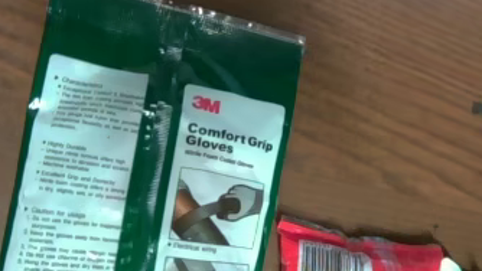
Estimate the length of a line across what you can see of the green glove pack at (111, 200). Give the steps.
Actual size: about 13.2 cm
Opposite edges: (15, 182), (269, 230)
Size in the image = sqrt((269 - 15)^2 + (230 - 182)^2) = 258 px
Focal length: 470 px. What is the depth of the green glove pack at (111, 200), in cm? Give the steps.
Depth = focal length * actual size / size in the image = 470 * 13.2 / 258 = 24.0 cm
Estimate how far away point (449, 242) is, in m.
0.331
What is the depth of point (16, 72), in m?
0.241
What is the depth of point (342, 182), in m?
0.304
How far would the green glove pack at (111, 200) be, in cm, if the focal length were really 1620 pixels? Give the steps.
Depth = focal length * actual size / size in the image = 1620 * 13.2 / 258 = 82.9 cm
